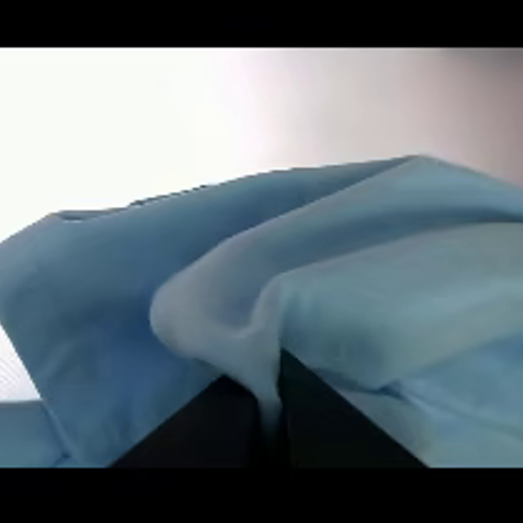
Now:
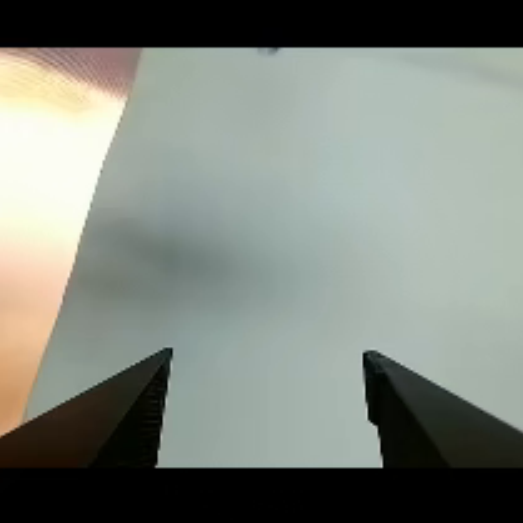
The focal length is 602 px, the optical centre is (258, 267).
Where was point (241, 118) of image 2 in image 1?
out of view
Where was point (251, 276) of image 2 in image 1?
out of view
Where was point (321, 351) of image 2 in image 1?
out of view
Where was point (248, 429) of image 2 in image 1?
out of view
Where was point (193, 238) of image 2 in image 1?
out of view
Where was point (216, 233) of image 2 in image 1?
out of view
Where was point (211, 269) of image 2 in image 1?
out of view
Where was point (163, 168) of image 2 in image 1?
out of view
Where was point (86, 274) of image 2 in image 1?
out of view
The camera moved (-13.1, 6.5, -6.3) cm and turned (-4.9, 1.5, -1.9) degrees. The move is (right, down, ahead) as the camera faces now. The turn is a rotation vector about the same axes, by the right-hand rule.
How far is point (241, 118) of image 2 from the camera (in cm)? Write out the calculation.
Same point in image 1: out of view, so can't triangulate
Depth ≈ 31.1 cm
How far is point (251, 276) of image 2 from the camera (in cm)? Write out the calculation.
Same point in image 1: out of view, so can't triangulate
Depth ≈ 33.3 cm
